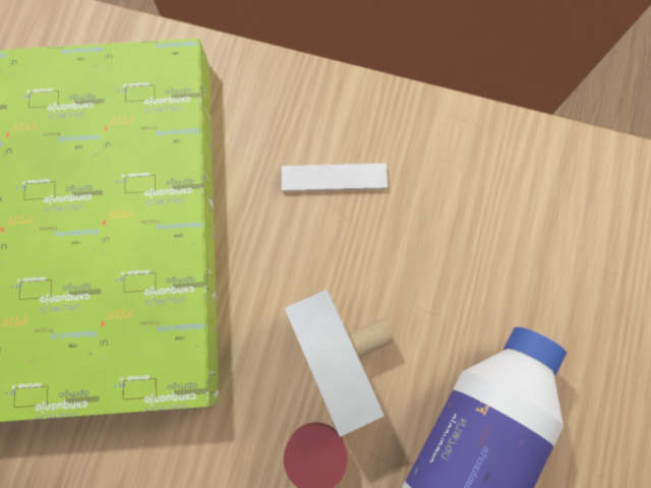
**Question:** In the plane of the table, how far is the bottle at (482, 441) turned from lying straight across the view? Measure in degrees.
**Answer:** 59

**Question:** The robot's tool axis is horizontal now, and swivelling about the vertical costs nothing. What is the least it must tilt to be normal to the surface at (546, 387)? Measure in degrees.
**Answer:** 50

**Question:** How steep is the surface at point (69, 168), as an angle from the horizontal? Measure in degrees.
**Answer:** 0

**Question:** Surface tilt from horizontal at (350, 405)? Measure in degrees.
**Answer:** 0

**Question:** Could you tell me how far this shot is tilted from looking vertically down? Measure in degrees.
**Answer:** 13

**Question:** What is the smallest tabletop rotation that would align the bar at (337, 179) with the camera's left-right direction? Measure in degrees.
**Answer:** 2

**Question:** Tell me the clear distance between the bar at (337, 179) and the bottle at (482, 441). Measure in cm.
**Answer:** 11.3

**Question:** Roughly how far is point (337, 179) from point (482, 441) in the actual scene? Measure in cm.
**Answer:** 17.3

